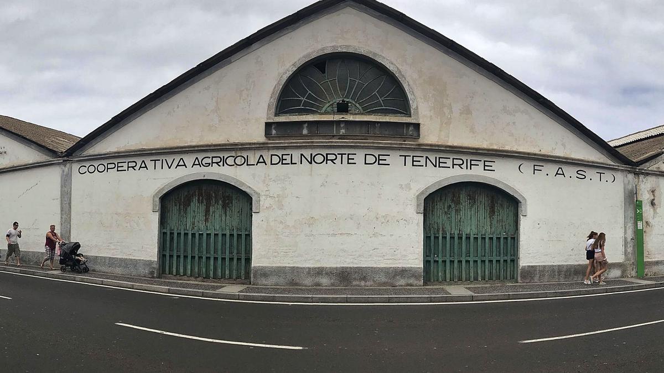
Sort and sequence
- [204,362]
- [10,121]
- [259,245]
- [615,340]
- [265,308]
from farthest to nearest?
[10,121], [259,245], [265,308], [615,340], [204,362]

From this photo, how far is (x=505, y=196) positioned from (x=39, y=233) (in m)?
15.6

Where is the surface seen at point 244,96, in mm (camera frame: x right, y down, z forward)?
(-2508, -2579, 12562)

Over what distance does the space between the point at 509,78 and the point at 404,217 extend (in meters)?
5.09

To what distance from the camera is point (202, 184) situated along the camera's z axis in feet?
42.1

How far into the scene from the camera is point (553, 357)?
570cm

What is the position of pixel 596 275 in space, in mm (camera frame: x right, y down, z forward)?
(7434, 2501, 12336)

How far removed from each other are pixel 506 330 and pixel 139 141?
37.2 ft

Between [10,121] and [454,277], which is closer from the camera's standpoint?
[454,277]

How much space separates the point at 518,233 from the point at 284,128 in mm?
7338

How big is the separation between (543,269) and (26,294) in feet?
43.4

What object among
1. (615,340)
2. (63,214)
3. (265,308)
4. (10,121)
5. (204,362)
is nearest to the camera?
(204,362)

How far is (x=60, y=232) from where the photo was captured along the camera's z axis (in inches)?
577

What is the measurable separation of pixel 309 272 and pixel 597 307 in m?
6.60

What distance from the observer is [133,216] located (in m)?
13.2

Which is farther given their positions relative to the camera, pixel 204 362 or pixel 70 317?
pixel 70 317

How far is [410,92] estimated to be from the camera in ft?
40.6

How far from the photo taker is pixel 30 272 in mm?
13727

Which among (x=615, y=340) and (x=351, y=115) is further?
(x=351, y=115)

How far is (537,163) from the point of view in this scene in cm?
1277

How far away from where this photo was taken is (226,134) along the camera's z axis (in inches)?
495

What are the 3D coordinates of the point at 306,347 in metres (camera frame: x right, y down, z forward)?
(-0.35, 2.25, 6.14)

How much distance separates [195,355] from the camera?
564cm
